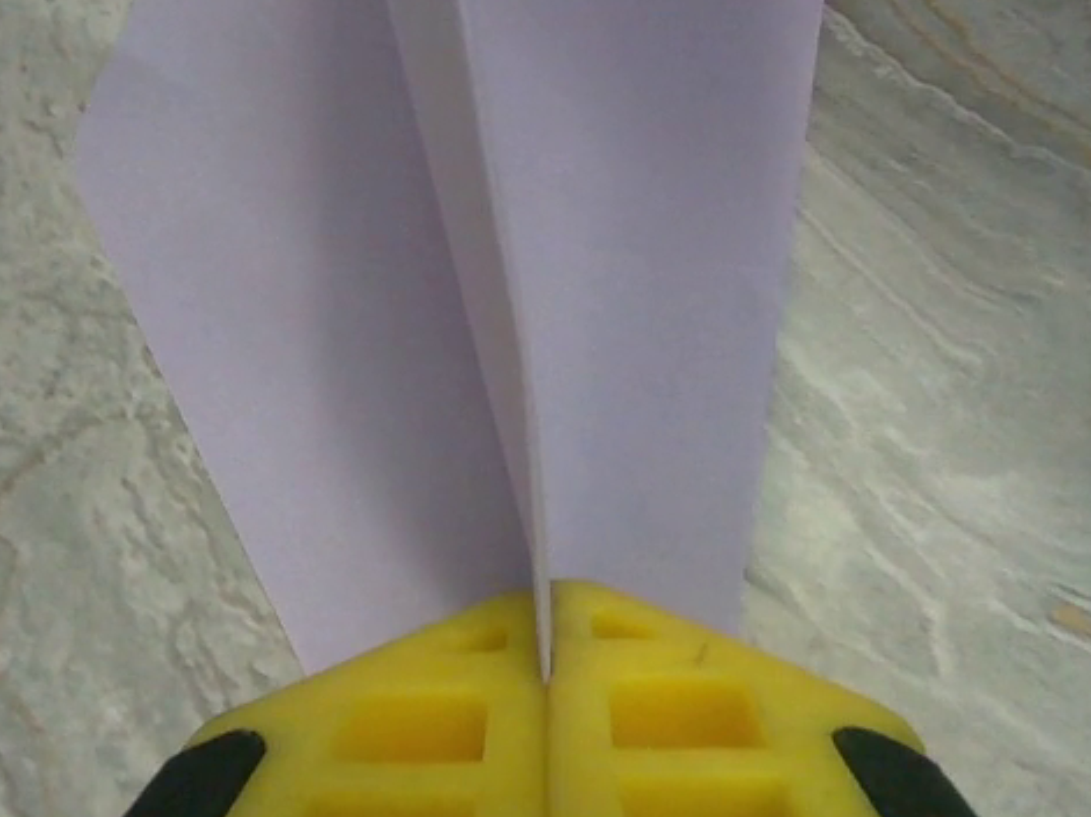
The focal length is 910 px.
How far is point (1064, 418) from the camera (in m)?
0.098
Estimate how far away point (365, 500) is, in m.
0.104
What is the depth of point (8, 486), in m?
0.110
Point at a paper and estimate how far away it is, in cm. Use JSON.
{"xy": [439, 140], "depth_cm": 11.7}
